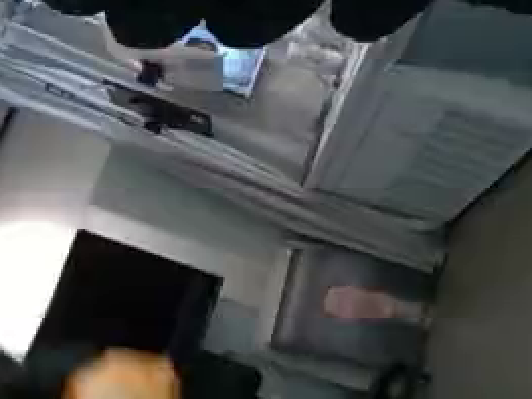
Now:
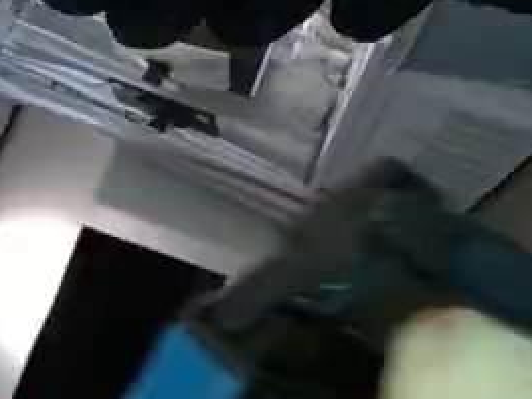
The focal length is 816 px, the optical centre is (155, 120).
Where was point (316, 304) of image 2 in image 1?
moved
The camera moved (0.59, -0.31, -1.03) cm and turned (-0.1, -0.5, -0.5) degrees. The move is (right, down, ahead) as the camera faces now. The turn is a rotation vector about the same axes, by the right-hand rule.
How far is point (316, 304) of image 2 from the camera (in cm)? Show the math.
Match in image 1: it moved, so can't triangulate
Depth by eye ~ 17.2 cm
